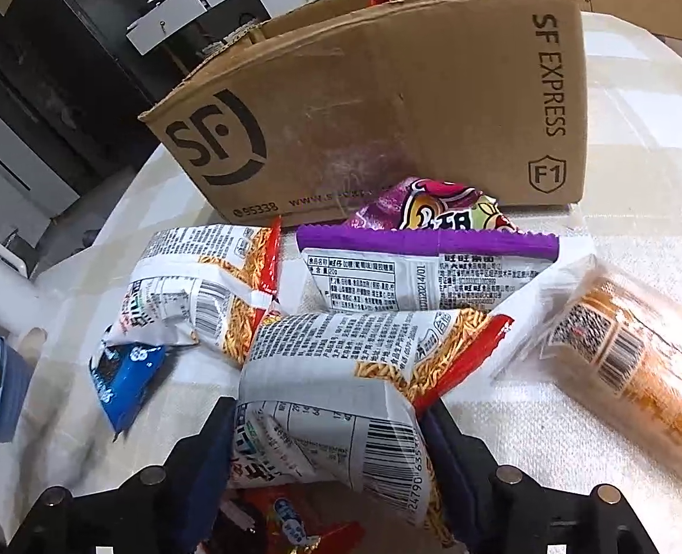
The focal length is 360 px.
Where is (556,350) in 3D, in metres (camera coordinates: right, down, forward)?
(0.080, 0.025, 0.115)

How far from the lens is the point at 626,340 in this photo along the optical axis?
88 mm

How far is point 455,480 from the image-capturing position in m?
0.07

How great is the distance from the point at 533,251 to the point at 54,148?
3135mm

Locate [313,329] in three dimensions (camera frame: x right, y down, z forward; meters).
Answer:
(-0.009, 0.016, 0.112)

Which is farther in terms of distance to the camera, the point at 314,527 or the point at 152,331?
the point at 152,331

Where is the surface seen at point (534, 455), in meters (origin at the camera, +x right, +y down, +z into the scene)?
(0.071, 0.062, 0.106)

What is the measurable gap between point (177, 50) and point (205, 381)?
1.98 m

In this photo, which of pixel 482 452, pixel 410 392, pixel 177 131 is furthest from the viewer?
pixel 177 131

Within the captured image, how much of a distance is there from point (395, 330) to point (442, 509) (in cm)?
5.4

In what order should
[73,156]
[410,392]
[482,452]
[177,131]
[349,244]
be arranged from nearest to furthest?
[482,452] < [410,392] < [349,244] < [177,131] < [73,156]

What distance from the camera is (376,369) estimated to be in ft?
0.32

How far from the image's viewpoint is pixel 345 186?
183mm

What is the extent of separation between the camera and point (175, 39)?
1.44m

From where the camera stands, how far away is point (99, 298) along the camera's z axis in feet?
1.01

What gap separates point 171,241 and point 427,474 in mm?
176

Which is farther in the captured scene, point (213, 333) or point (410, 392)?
point (213, 333)

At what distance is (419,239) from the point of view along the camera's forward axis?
0.12 m

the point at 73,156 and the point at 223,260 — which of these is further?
the point at 73,156

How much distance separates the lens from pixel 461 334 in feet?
0.35

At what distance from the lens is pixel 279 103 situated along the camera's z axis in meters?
0.14

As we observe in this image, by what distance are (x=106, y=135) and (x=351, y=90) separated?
2.52 m

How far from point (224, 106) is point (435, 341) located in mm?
136
